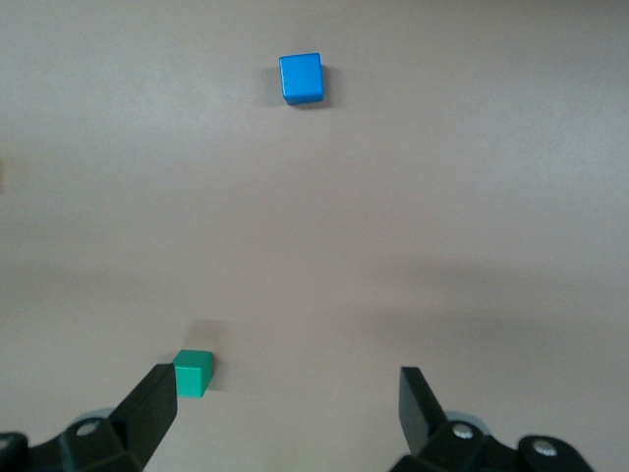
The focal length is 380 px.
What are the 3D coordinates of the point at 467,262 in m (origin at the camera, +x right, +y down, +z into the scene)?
(0.220, 0.036, 0.555)

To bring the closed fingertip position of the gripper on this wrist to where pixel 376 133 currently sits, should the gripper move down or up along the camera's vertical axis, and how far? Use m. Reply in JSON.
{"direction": "up", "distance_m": 0.203}

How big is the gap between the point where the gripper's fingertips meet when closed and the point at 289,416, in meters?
0.506

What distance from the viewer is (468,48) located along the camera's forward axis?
0.497 metres

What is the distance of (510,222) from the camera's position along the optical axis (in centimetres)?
54.1

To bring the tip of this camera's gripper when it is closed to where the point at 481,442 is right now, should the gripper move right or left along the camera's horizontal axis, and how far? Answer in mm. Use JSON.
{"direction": "right", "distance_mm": 54}

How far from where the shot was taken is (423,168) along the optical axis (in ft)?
1.738

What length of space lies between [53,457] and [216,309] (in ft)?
1.602

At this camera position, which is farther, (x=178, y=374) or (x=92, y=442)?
(x=178, y=374)

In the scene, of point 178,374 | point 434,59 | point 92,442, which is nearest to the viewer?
point 92,442

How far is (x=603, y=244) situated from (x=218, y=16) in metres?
0.624

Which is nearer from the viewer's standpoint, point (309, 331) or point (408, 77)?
point (408, 77)

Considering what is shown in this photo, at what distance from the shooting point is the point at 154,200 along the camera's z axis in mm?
548

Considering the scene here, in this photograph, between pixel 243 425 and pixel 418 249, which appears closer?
pixel 418 249

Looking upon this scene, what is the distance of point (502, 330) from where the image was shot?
0.574m

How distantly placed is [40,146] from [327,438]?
0.621m

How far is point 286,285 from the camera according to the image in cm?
56.9

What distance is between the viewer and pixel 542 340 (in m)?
0.576

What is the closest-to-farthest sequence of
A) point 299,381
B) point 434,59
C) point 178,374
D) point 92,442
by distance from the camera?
point 92,442, point 434,59, point 178,374, point 299,381

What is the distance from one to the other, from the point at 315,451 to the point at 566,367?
1.377 feet

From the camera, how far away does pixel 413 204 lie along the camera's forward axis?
0.540 m

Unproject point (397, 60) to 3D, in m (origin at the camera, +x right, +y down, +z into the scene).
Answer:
(0.107, -0.235, 0.503)

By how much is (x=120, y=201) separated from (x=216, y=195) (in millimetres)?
142

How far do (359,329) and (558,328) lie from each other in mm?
302

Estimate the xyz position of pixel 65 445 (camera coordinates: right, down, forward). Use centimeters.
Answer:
(-6.7, 5.5, 10.0)

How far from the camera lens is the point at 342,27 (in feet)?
1.627

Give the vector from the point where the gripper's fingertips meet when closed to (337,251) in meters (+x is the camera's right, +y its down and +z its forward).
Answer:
(0.041, -0.040, 0.392)
